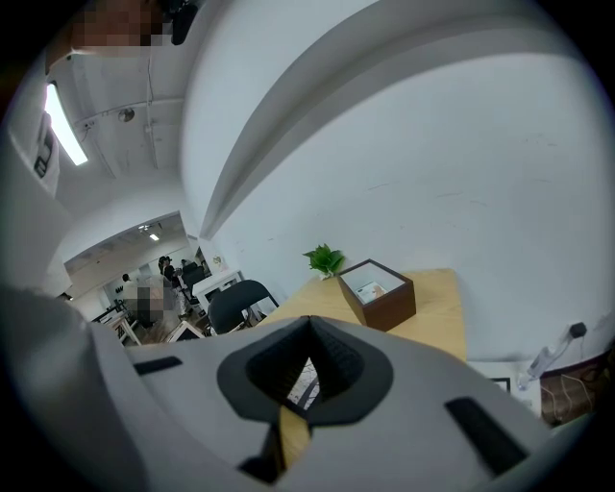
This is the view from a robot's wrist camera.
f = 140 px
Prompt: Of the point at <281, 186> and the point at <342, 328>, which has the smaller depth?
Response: The point at <342, 328>

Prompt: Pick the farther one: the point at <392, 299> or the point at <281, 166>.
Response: The point at <281, 166>

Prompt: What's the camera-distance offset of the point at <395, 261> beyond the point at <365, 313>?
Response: ~21.4 cm

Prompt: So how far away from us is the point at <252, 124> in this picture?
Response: ~51.3 cm

